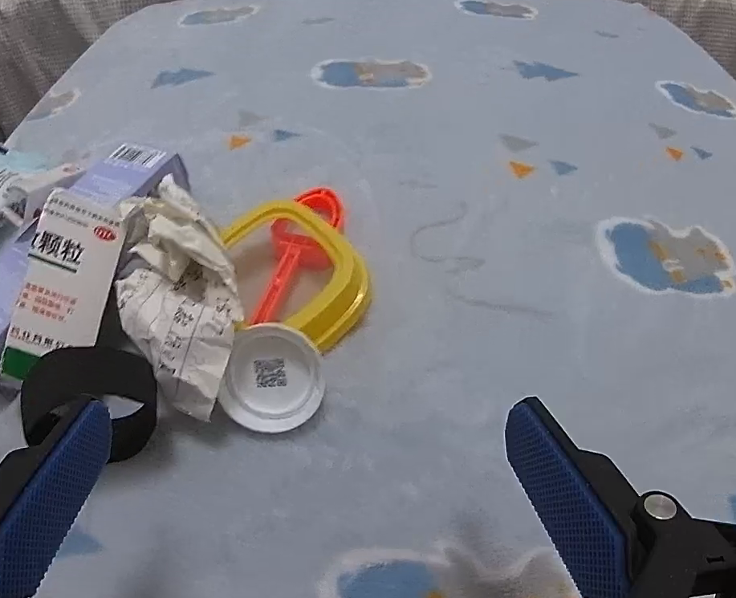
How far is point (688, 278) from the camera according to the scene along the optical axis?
222 millimetres

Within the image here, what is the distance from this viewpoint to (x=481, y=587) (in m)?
0.144

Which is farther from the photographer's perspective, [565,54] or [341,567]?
[565,54]

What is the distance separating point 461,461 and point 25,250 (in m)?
0.215

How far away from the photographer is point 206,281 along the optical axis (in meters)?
0.167

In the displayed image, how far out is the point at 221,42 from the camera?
0.396 metres

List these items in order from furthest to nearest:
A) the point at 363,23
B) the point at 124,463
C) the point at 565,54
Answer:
1. the point at 363,23
2. the point at 565,54
3. the point at 124,463

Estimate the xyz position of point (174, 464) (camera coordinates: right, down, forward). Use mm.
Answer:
(-72, 64, 170)

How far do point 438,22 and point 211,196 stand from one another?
0.964 ft

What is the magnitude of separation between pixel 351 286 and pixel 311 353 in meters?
0.036

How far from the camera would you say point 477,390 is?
0.191m

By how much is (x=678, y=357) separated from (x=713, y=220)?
116mm

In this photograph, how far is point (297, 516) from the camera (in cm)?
16.1

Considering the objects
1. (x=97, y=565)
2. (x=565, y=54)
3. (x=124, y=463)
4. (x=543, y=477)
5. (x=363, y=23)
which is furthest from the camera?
(x=363, y=23)

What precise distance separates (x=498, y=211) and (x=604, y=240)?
0.199 ft

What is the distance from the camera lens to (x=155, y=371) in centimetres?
15.6

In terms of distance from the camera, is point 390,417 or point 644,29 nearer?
point 390,417

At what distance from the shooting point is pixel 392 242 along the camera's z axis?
0.239m

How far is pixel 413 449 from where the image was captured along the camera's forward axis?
0.176 m

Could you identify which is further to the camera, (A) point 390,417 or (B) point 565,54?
(B) point 565,54

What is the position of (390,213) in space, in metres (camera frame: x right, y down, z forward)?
(0.012, -0.043, 0.251)

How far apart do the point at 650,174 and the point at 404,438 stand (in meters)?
0.232

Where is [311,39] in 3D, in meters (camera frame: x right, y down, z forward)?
(-0.045, -0.226, 0.388)
